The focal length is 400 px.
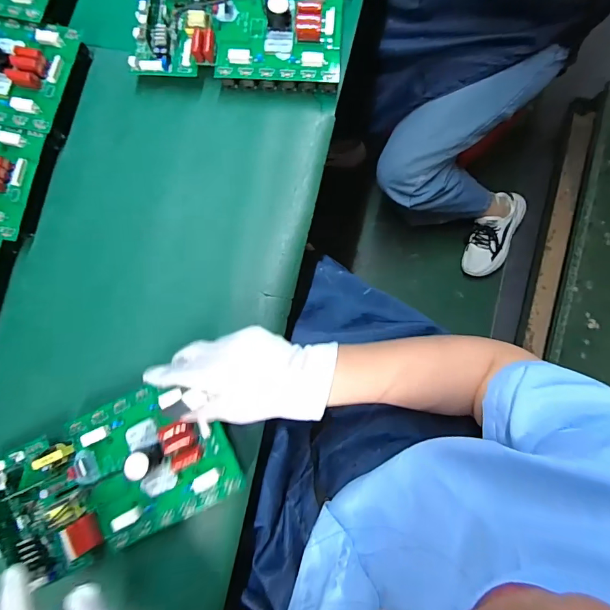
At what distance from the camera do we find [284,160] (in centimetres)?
43.9

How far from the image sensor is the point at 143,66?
424mm

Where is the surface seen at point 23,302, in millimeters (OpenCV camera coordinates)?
(-292, -3, 423)

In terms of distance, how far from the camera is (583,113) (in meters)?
1.01

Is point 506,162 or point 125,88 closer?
point 125,88

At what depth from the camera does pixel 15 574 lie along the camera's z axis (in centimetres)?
31.7

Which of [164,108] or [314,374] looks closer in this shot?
[314,374]

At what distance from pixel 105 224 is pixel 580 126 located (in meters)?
1.14

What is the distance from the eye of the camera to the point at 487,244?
3.425 ft

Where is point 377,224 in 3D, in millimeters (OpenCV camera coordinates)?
(207, -229, 1107)

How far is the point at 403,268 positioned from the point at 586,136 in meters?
0.57

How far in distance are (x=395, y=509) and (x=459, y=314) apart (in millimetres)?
899

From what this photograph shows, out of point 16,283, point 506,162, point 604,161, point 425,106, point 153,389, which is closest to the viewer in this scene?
point 153,389

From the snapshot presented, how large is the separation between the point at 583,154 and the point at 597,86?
0.18 meters

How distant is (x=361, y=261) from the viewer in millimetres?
1124

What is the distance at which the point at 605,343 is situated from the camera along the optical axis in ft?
2.93

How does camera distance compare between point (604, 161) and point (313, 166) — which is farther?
point (604, 161)

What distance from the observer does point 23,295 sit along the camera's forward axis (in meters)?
0.42

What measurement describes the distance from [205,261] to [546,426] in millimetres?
343

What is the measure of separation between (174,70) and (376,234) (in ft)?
2.53

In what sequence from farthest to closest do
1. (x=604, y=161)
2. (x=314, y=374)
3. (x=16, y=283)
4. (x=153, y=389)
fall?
(x=604, y=161) → (x=16, y=283) → (x=153, y=389) → (x=314, y=374)

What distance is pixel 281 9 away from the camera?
393 millimetres

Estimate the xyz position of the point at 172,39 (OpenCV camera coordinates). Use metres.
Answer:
(-0.145, -0.291, 0.425)
